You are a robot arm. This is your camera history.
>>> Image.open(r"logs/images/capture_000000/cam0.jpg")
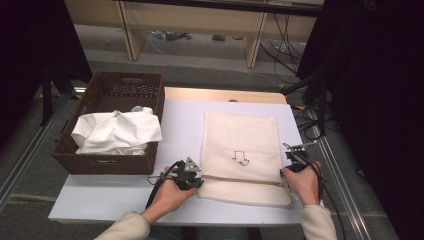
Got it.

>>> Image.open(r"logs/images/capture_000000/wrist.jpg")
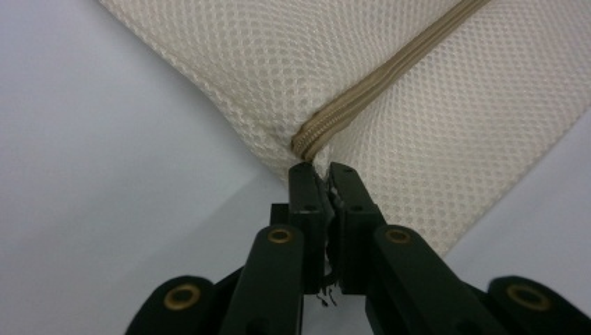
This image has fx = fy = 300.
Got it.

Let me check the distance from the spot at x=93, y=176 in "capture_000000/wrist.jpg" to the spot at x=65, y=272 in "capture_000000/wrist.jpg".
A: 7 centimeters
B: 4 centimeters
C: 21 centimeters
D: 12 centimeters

B

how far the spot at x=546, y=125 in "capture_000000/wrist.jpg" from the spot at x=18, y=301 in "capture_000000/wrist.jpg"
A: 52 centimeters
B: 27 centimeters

B

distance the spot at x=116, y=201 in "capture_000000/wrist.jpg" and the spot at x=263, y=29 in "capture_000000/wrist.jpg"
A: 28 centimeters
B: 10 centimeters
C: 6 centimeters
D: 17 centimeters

B

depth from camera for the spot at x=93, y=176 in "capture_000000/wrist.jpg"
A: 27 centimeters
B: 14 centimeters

B

